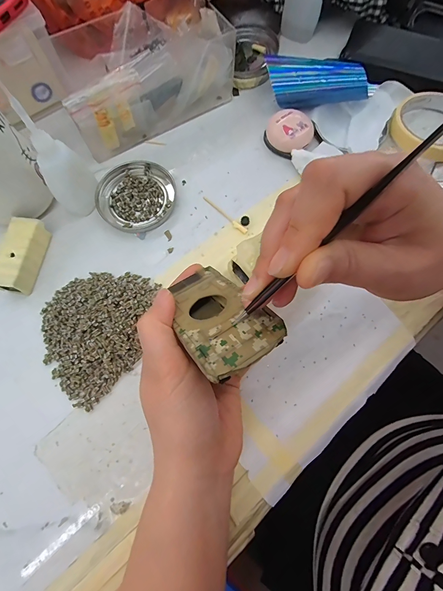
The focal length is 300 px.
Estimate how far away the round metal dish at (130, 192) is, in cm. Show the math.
Edges: (95, 197), (176, 197)
Actual size ≈ 8.3 cm
Apparent size = 176 - 95 = 81 px
Distance from the camera = focal length · actual size / apparent size = 300 · 8.3 / 81 = 30.7 cm
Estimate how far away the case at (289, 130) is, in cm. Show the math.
Edges: (263, 134), (314, 134)
Actual size ≈ 5.4 cm
Apparent size = 314 - 263 = 51 px
Distance from the camera = focal length · actual size / apparent size = 300 · 5.4 / 51 = 31.8 cm
